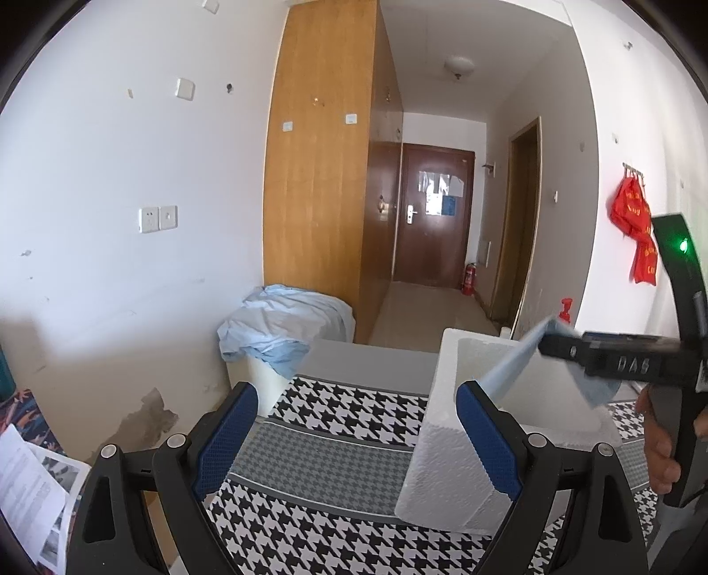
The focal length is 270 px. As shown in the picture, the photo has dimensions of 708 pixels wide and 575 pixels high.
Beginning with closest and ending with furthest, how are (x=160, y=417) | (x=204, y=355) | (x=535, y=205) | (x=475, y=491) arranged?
(x=475, y=491) < (x=160, y=417) < (x=204, y=355) < (x=535, y=205)

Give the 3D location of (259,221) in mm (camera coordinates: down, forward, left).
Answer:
(-486, 1420, 546)

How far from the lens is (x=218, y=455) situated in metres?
0.070

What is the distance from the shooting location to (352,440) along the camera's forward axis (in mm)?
343

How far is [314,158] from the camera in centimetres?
127.9

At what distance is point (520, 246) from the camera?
2.371 meters

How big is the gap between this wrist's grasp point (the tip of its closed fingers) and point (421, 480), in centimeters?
13.2

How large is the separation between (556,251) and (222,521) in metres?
2.012

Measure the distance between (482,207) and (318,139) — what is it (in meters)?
2.937

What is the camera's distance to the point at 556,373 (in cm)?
25.8

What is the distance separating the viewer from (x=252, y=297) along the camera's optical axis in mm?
1431

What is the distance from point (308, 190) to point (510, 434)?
147.3 centimetres

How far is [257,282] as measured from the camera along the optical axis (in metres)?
1.513

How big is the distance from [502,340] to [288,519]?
12.50 inches

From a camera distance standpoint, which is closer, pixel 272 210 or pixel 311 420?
pixel 311 420

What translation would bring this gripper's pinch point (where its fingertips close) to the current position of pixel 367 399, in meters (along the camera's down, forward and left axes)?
(0.116, 0.299, -0.019)

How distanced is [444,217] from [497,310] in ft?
5.117

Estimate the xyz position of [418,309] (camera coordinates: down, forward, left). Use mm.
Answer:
(23, 2960, -686)

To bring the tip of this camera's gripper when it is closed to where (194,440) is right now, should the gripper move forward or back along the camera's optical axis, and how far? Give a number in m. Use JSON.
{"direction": "back", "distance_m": 0.064}

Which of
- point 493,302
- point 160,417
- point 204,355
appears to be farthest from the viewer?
point 493,302

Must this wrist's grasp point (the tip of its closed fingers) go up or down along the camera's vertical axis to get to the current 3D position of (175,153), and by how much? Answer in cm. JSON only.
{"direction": "up", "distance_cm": 60.5}

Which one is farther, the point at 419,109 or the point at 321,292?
the point at 419,109

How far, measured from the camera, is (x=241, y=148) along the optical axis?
1.098 m

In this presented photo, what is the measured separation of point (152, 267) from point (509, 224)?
2.893 meters

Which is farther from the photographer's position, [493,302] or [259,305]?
[493,302]

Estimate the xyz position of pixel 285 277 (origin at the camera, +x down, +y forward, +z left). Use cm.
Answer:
(-17.4, 155.3, 41.3)

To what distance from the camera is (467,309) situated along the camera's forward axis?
10.024ft
